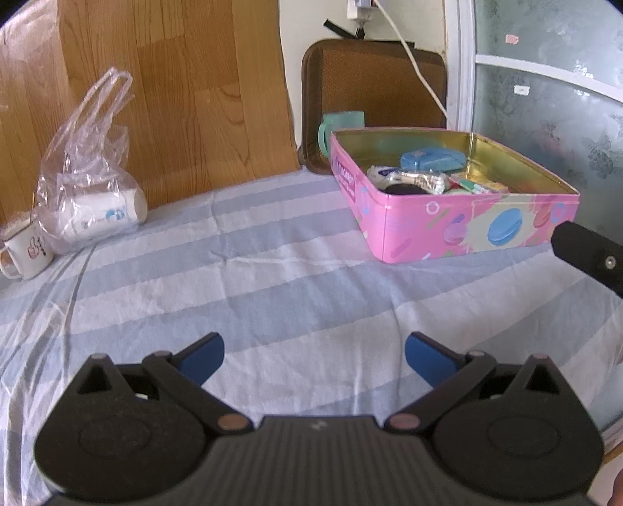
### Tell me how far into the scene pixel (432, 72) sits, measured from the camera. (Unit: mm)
The depth is 524 mm.

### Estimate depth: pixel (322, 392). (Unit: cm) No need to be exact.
Approximately 18 cm.

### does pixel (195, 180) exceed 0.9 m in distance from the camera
no

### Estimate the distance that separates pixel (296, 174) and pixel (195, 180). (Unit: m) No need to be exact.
Somewhere around 0.20 m.

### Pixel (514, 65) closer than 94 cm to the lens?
yes

